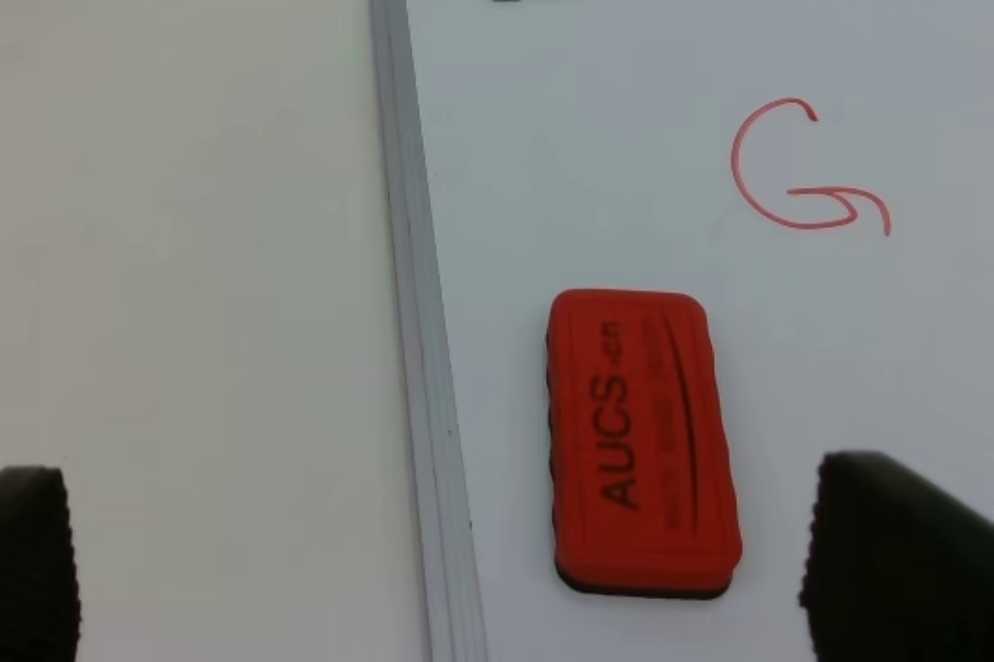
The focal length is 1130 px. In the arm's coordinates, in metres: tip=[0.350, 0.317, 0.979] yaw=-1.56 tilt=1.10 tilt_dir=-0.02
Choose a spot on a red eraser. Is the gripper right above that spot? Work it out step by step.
Red eraser: pixel (640, 439)
Spot straight below the gripper: below the image
Offset right in the image ≈ 0.088 m
Offset up in the image ≈ 0.128 m
Image right, in the arm's axes = (cos(yaw), sin(yaw)) = (cos(-1.56), sin(-1.56)) = (0.011, -1.000)
Image up, in the arm's axes = (-sin(yaw), cos(yaw)) = (1.000, 0.011)
Move = offset right * image right + offset up * image up = 0.088 * (0.011, -1.000) + 0.128 * (1.000, 0.011) = (0.129, -0.087) m
New position = tip + move = (0.350, 0.317) + (0.129, -0.087) = (0.479, 0.230) m
Distance to move = sqrt(0.129^2 + (-0.087)^2) = 0.156 m
Lined up (within 0.02 m)? 0.156 >= 0.02, so no
